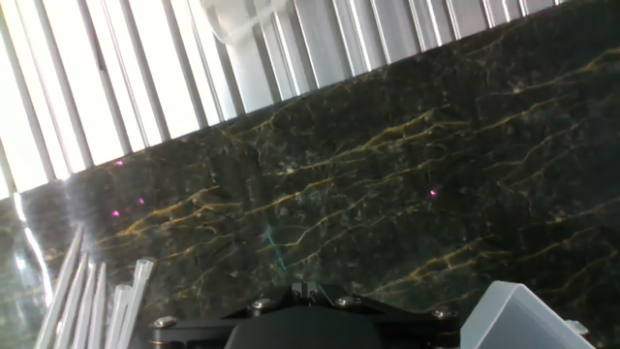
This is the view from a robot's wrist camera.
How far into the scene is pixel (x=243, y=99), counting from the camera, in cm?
45.4 centimetres
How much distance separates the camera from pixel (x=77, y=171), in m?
0.442 metres
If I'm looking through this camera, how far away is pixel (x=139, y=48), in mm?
445 millimetres
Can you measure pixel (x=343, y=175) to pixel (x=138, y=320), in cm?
25.7 centimetres
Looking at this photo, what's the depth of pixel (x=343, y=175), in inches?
18.2 inches
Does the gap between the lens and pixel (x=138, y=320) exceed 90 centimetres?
no
